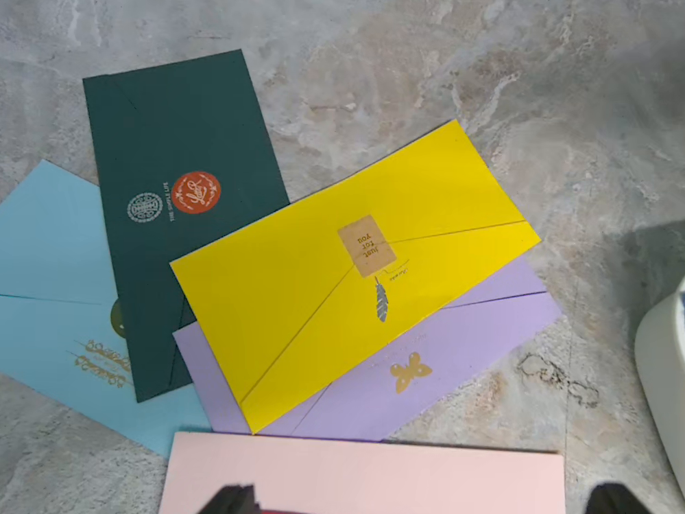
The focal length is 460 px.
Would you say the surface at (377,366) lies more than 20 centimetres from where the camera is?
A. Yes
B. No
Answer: A.
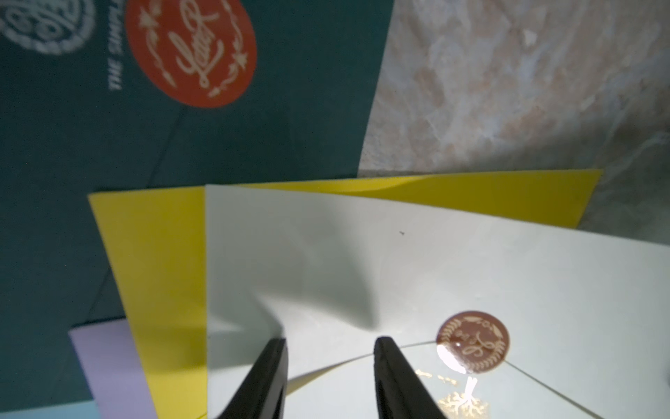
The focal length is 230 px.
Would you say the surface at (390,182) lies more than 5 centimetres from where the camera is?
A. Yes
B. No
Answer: A.
